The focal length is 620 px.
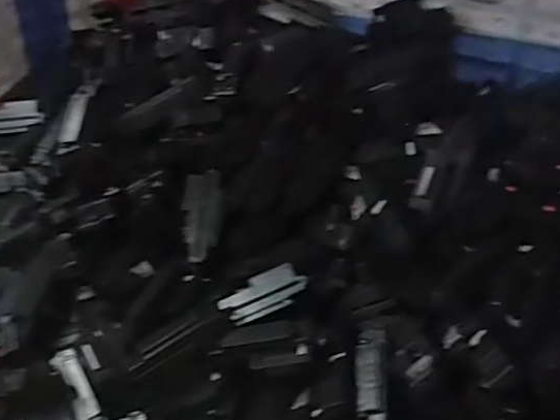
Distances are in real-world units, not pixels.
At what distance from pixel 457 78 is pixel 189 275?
0.34 meters

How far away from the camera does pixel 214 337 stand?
53.0cm

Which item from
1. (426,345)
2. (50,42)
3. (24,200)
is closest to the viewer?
(426,345)

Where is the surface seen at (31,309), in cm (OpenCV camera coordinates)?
(-22.2, 8.8, 53.0)

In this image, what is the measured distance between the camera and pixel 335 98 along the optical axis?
660 millimetres

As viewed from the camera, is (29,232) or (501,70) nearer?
(29,232)

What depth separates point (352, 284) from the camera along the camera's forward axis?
1.863 ft

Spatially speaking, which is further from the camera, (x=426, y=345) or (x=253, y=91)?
(x=253, y=91)

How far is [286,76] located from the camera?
65.0cm

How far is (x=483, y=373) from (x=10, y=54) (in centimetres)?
68.2

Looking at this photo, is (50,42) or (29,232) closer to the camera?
(29,232)

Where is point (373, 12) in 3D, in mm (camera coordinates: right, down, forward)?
(101, -216, 710)

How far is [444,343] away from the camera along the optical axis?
49.8cm

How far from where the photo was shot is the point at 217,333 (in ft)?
1.75

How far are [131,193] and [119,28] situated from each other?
0.32 metres

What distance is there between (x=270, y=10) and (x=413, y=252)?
0.36 metres

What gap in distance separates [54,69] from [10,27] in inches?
2.75

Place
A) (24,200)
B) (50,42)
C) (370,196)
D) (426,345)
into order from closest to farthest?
(426,345), (370,196), (24,200), (50,42)

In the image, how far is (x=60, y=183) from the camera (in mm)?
615

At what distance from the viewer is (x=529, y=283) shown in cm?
48.5

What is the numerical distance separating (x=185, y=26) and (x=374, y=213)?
1.254 ft

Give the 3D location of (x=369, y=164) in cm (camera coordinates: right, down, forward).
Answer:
(8.3, -4.2, 59.5)

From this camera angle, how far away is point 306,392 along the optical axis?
52.0cm
